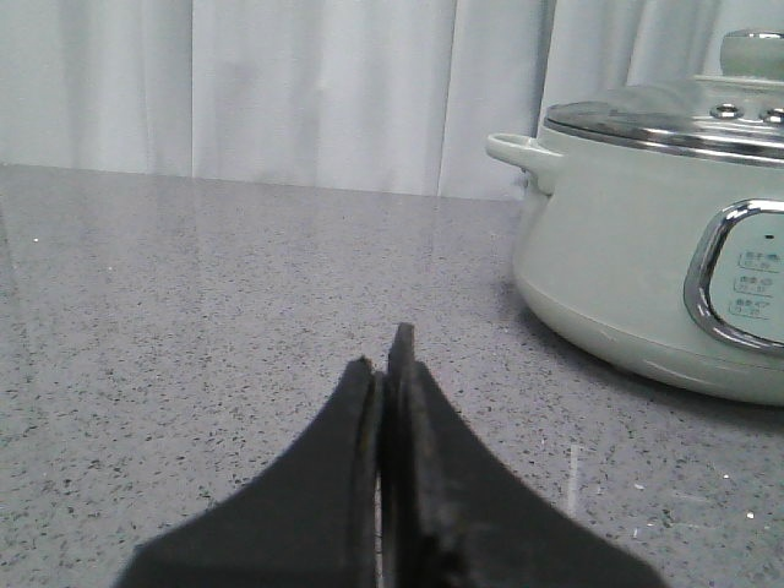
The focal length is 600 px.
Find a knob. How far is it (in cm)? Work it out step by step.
Position in the image: (750, 52)
Endpoints: (752, 30), (752, 76)
Size in the image = 76 − 30 = 46 px
True size ≈ 2.7 cm
Depth = focal length × true size / size in the image = 600 × 2.7 / 46 = 35.2 cm
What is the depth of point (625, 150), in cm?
31.0
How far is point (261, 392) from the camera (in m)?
0.307
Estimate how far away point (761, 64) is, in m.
0.350
